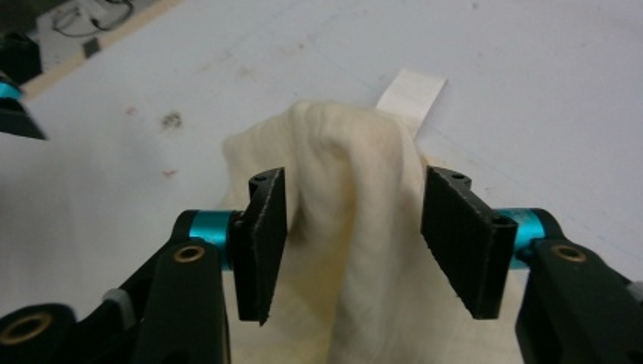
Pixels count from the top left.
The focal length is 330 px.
Q1. How far is point x=261, y=18 from where the picture was taken?
A1. Roughly 32 centimeters.

Q2. From the camera, how far is point x=417, y=84?
A2. Estimated at 23 centimeters.

Q3. Depth reading at point x=616, y=126?
A3. 18 centimeters, roughly.

Q4. Along the viewing direction, how far away is point x=566, y=82?
A4. Estimated at 20 centimeters.

Q5. Does point x=179, y=32 appear closer to the camera than point x=109, y=240 in this picture? Answer yes or no.
A5. no

Q6. Point x=140, y=216 is how far from point x=616, y=126?
A6. Around 30 centimeters, point to point.

Q7. Point x=109, y=240 from point x=179, y=32, distance?
A7. Roughly 23 centimeters in a straight line.

Q8. What distance separates point x=140, y=216 from the camera?
A8. The camera is 23 centimeters from point x=140, y=216.

